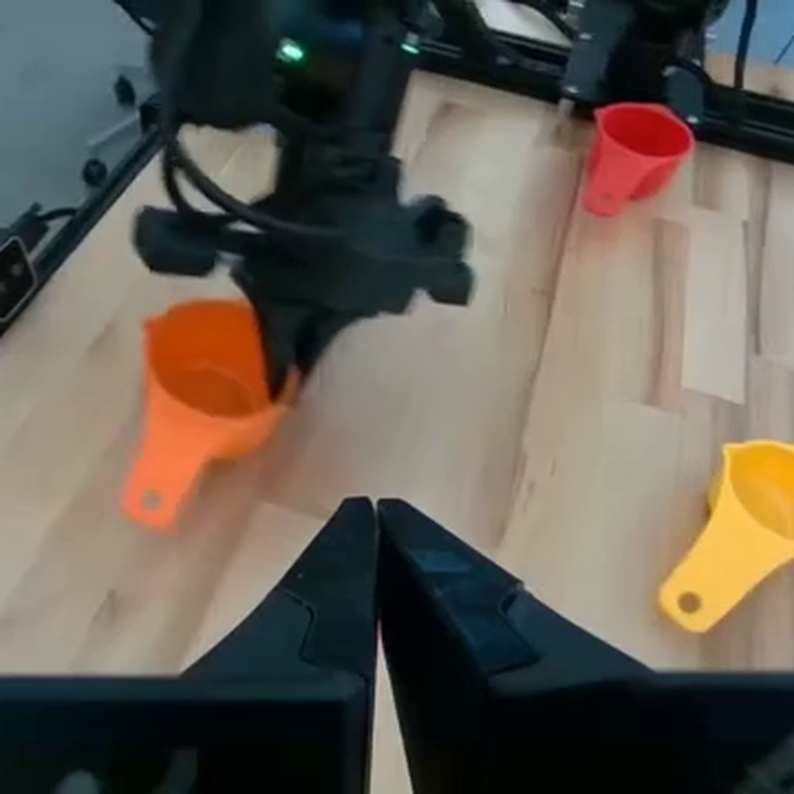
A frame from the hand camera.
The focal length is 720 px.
If this image were split down the middle into two tiles, which tile would lack the yellow cup at pixel column 773, row 495, right or left?
Answer: Left
Which of the red cup at pixel column 651, row 151 or the yellow cup at pixel column 773, row 495 survives longer if the picture is cropped downward from its top?
Answer: The yellow cup
Laying a cloth over one half of the frame, left or right, which half leaves the yellow cup at pixel column 773, row 495 covered?
Answer: Right
